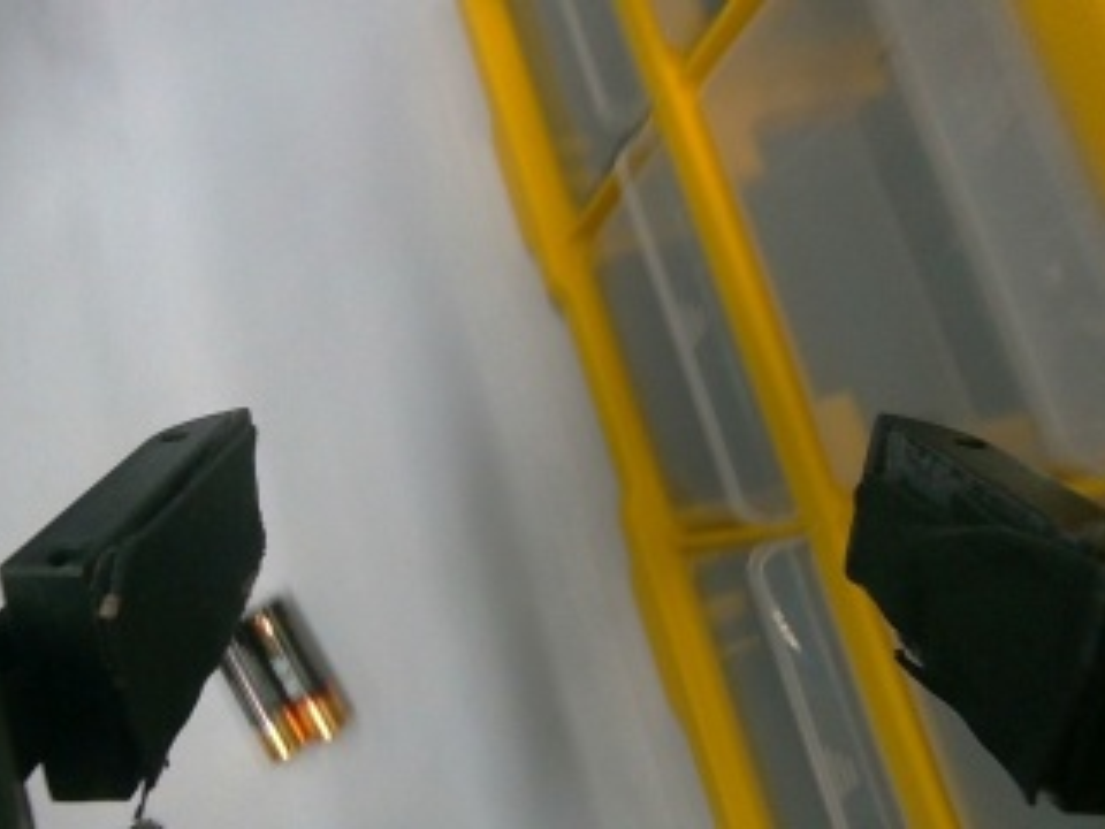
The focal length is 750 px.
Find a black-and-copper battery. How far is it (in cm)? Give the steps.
Position in the image: (274, 630)
Edge pixels: (258, 608), (336, 734)
Size in the image = √((336 − 258)² + (734 − 608)²) = 148 px
Real size ≈ 5.0 cm
Depth = focal length × real size ÷ size in the image = 750 × 5.0 ÷ 148 = 25.3 cm
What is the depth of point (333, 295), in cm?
29.4
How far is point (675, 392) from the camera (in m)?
0.247
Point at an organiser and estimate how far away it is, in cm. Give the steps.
Position in the image: (719, 468)
Edge pixels: (618, 176), (736, 516)
Size in the image = √((736 − 618)² + (516 − 176)²) = 360 px
Real size ≈ 10.5 cm
Depth = focal length × real size ÷ size in the image = 750 × 10.5 ÷ 360 = 21.9 cm
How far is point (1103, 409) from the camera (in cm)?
11.3
